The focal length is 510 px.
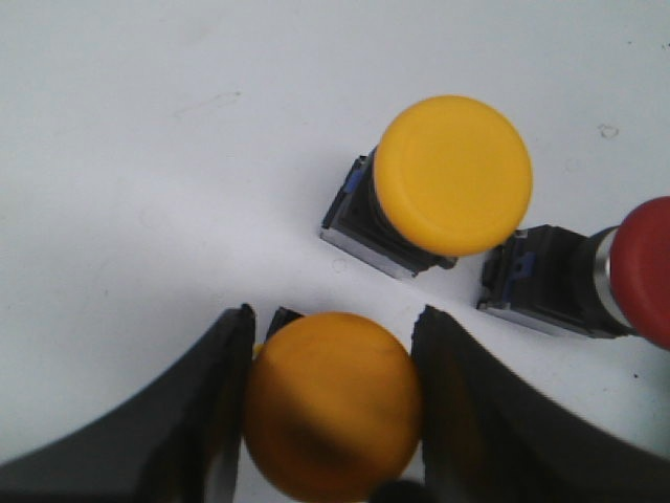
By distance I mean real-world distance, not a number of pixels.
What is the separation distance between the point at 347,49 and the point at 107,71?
0.292 ft

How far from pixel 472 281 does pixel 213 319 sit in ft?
0.317

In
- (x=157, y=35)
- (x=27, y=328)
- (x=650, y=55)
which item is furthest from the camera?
(x=650, y=55)

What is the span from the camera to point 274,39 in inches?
7.79

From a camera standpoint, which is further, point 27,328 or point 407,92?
point 407,92

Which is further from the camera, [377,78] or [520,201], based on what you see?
[377,78]

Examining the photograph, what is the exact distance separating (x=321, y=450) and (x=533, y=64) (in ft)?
0.598

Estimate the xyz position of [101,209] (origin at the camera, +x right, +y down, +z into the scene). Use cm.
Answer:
(-8.0, -0.7, 17.5)

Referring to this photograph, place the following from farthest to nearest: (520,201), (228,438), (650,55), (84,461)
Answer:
(650,55), (520,201), (228,438), (84,461)

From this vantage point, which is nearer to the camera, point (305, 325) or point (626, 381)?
point (305, 325)

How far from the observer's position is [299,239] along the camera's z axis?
186 millimetres

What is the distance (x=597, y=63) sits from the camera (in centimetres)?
22.3

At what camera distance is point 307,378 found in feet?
0.349

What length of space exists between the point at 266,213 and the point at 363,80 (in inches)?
2.59

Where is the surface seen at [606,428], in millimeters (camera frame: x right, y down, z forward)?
(102, 75, 195)

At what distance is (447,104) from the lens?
12.3 centimetres

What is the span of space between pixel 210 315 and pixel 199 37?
103 mm

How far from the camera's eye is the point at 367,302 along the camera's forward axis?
0.612 ft

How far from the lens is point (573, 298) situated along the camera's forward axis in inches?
6.17

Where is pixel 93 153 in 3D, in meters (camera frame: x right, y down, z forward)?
(-0.084, -0.026, 0.178)

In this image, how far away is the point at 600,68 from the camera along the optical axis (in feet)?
0.731

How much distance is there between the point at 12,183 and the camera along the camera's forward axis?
17.2cm
